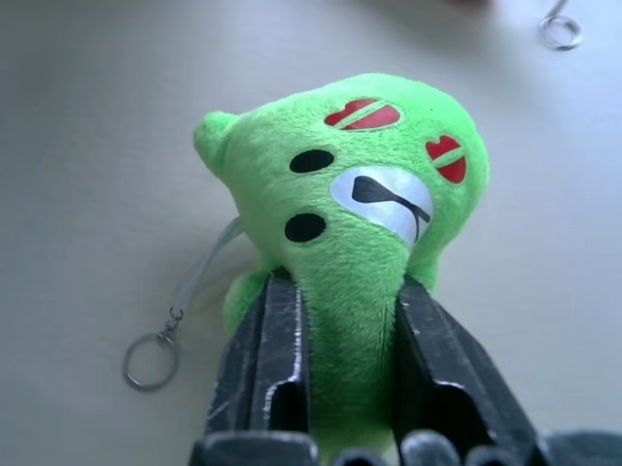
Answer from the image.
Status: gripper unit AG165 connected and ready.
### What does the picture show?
A bright green plush bear with red cheek patches is held between dark gripper fingers, with a metal ring on a cord beside it.

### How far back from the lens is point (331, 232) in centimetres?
About 8cm.

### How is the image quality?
The image is a little soft and hazy, with the upper part brighter on the right than on the left.

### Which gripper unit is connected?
The connected gripper unit is AG165.

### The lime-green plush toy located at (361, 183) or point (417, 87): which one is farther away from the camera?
Point (417, 87).

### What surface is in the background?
It is a plain, smooth, greyish surface.

